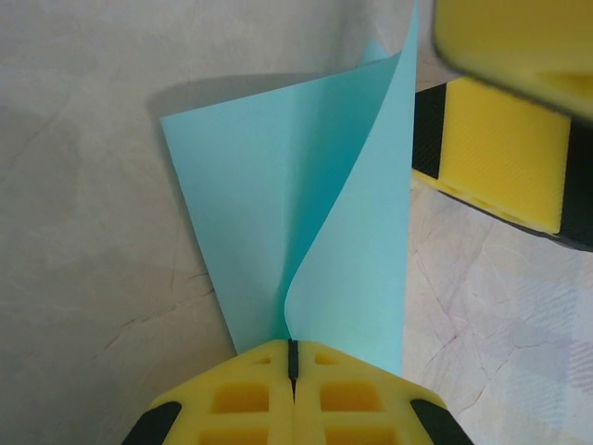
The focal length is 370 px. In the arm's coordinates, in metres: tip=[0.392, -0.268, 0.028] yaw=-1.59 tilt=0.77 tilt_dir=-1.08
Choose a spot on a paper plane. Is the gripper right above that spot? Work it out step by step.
Paper plane: pixel (278, 205)
Spot straight below the gripper: (275, 350)
Error right in the picture ≈ -0.005 m
Error up in the picture ≈ 0.040 m
Picture right, in the arm's axes = (cos(yaw), sin(yaw)) = (cos(-1.59), sin(-1.59)) = (-0.019, -1.000)
Picture up, in the arm's axes = (-sin(yaw), cos(yaw)) = (1.000, -0.019)
Move = error right · picture right + error up · picture up = -0.005 · (-0.019, -1.000) + 0.040 · (1.000, -0.019) = (0.040, 0.004) m
New position = tip + move = (0.392, -0.268) + (0.040, 0.004) = (0.432, -0.264) m
Length of the move = √(0.040² + 0.004²) = 0.040 m
Lined up (within 0.02 m)? 0.040 ≥ 0.02, so no
